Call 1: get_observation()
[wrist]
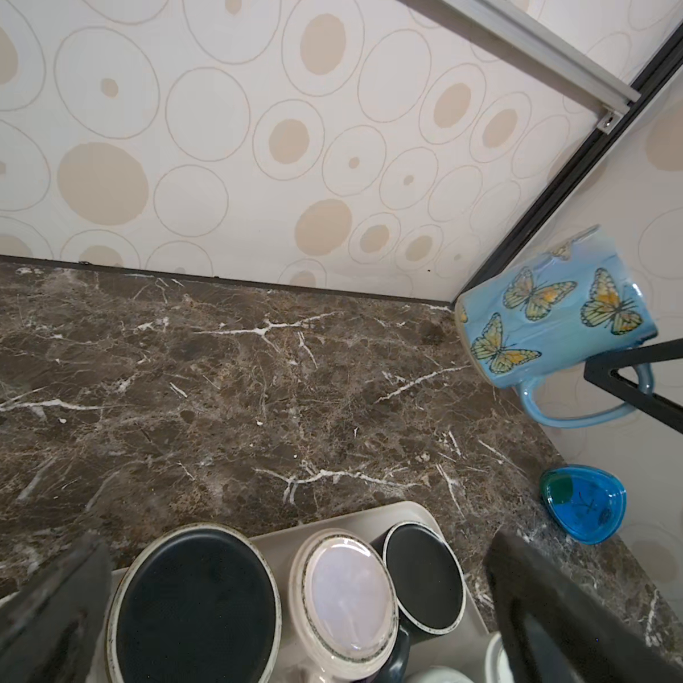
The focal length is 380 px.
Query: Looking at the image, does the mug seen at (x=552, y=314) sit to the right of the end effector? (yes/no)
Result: Yes.
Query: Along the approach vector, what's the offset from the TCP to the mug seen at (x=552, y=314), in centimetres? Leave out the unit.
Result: 18.6
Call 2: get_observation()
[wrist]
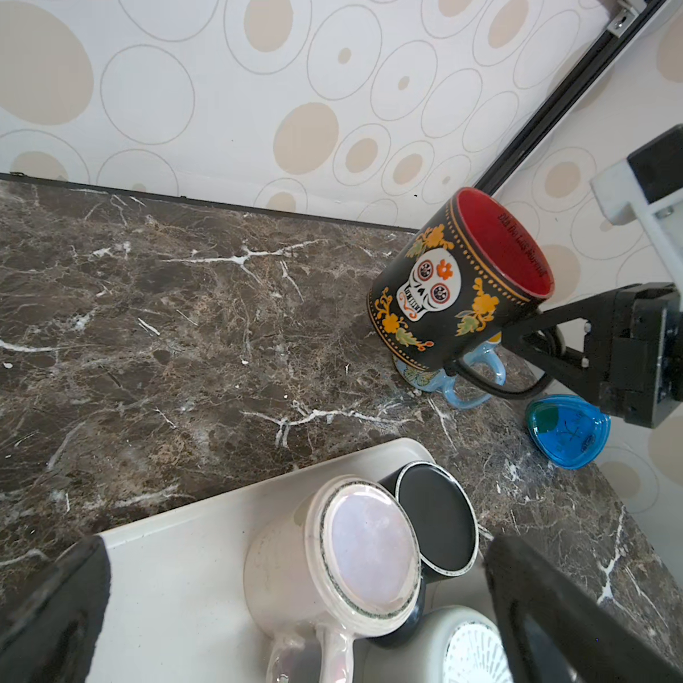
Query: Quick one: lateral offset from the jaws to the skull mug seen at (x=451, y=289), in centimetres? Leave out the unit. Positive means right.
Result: 11.3
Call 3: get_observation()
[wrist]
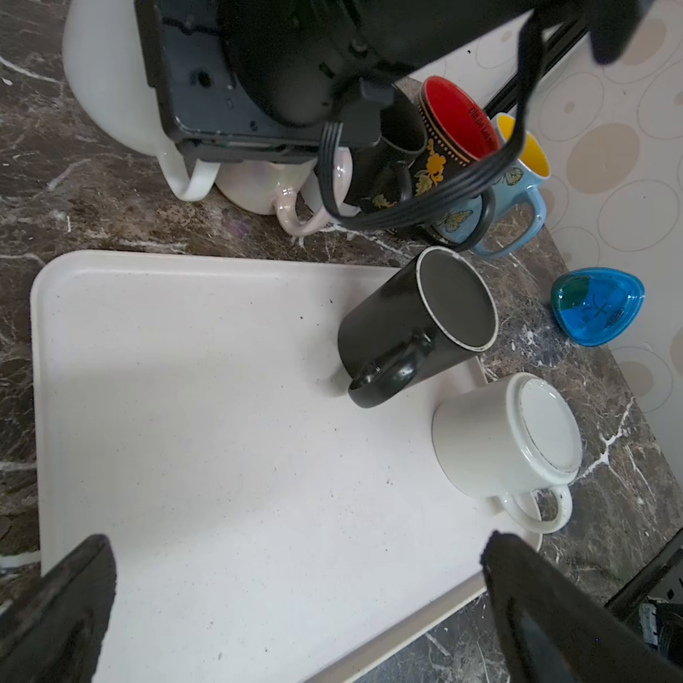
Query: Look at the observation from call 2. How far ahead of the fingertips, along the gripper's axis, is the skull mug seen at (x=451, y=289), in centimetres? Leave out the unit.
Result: 20.3
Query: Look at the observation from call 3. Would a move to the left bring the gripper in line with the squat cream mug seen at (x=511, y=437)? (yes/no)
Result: No.
